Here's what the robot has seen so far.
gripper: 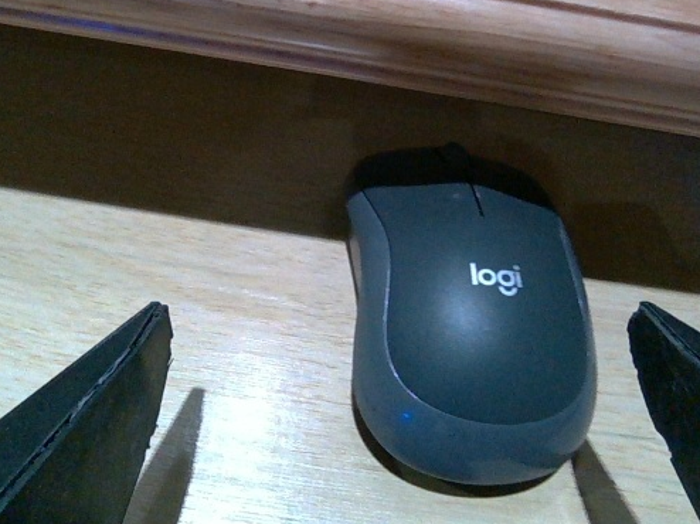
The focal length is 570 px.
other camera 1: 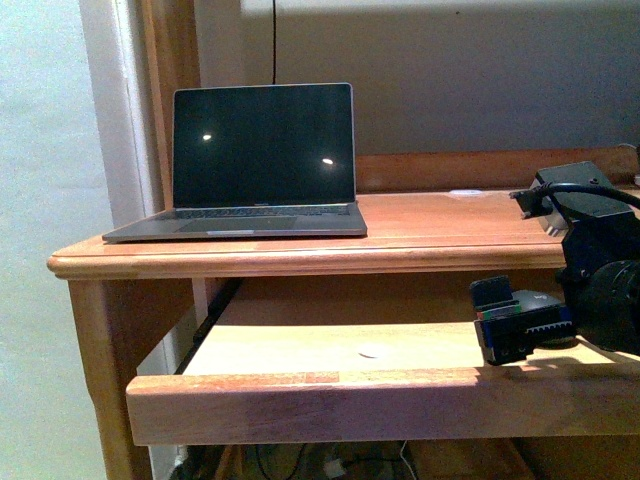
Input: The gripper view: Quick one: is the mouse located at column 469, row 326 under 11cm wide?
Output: Yes
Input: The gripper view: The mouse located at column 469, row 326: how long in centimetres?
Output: 8.2
